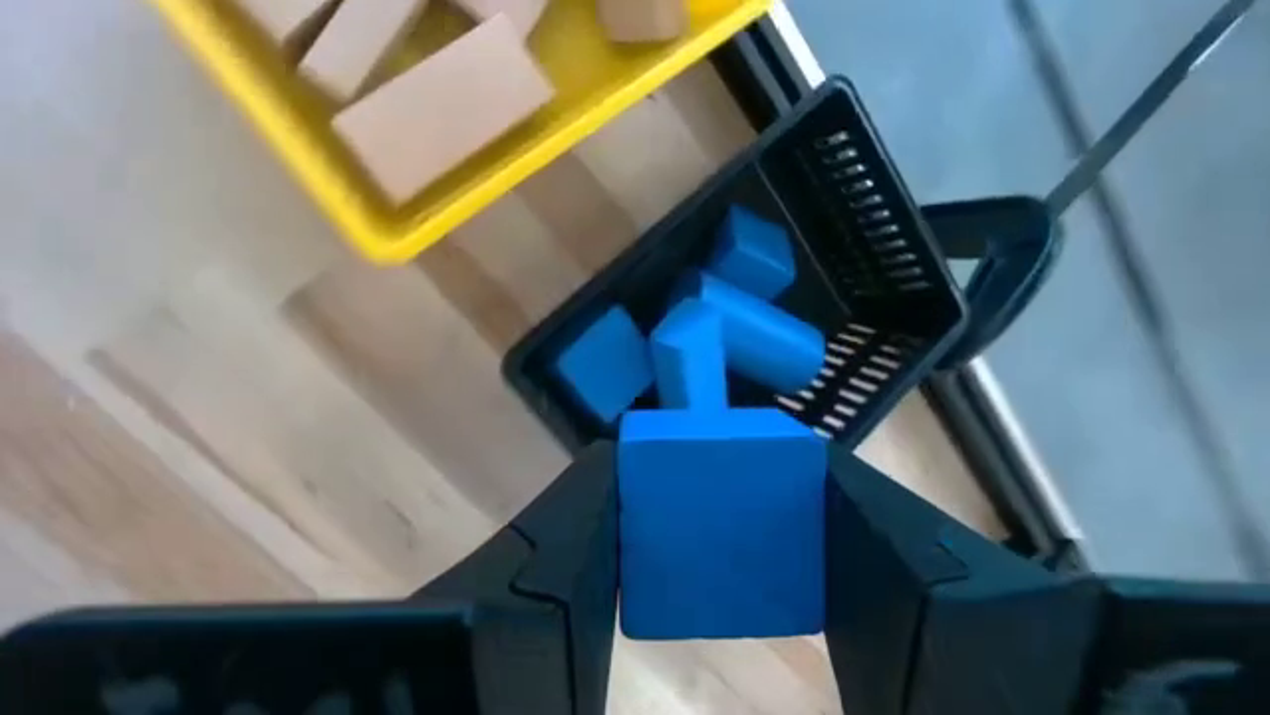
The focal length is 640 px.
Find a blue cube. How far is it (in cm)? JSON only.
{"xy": [602, 364], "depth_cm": 21.9}
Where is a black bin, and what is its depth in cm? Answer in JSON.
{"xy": [814, 177], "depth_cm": 25.8}
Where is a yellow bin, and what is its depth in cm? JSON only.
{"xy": [399, 237], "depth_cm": 17.0}
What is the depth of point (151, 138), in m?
0.19
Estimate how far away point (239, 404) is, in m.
0.21
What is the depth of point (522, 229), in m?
0.24
